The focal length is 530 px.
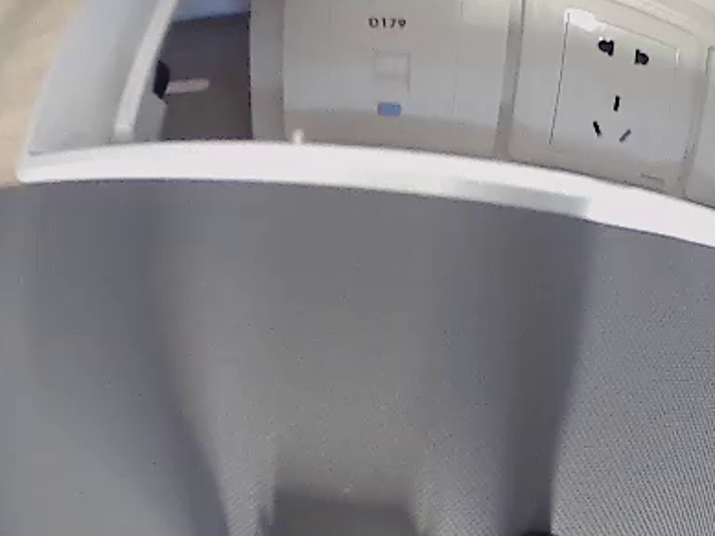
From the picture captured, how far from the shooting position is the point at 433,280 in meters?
0.076

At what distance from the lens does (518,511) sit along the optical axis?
0.239 ft

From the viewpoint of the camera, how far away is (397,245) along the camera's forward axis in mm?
77

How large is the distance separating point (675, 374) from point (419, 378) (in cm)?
4.5

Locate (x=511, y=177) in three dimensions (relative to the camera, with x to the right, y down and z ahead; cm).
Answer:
(2.3, -1.4, 7.4)

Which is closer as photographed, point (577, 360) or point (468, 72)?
point (577, 360)

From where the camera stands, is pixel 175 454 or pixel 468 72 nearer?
pixel 175 454

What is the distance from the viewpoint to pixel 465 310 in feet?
0.248

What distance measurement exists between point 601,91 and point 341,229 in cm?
14.9

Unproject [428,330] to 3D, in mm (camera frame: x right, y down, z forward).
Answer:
(10, 9, 76)

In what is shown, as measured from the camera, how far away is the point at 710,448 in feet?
0.226

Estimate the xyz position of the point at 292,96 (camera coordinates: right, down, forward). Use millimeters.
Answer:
(-28, -70, 202)

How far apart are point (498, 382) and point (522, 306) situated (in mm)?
12

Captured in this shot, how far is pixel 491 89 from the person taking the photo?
18.3 cm

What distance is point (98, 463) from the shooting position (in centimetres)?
8.1

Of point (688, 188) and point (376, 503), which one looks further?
point (688, 188)

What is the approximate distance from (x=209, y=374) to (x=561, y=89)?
16.4 cm

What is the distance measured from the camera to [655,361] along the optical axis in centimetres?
7.2

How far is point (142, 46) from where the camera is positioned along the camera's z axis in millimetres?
99

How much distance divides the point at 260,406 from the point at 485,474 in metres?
0.037

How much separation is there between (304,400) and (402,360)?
0.63 inches
